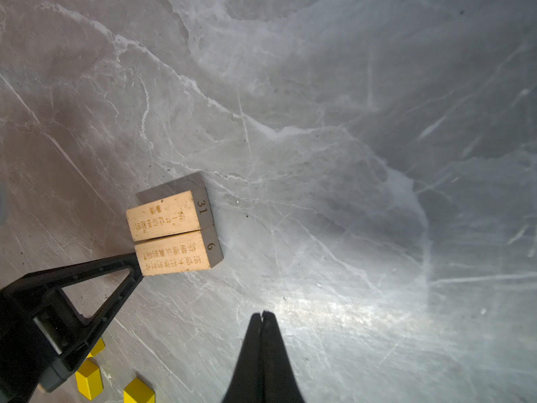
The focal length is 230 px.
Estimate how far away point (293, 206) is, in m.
0.129
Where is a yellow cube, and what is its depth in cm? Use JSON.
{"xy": [87, 375], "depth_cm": 27.5}
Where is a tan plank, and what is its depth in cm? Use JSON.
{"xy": [186, 252], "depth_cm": 15.4}
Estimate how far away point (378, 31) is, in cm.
9.8
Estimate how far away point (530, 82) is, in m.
0.080
